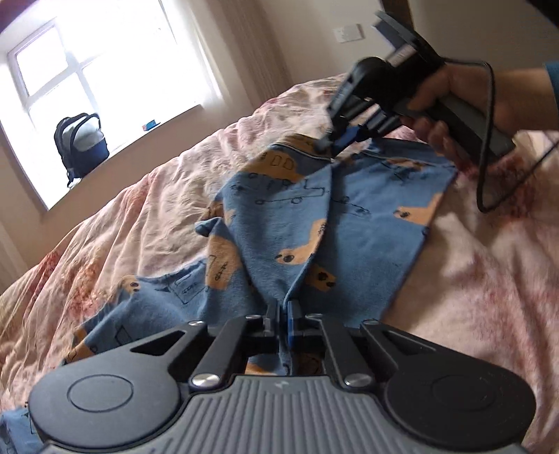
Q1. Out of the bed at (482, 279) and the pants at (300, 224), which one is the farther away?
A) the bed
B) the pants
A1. B

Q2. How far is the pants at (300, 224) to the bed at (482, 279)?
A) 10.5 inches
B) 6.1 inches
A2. B

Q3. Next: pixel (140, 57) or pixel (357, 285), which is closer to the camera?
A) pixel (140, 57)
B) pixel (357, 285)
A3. B

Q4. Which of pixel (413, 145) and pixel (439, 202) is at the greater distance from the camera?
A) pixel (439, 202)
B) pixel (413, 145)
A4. B

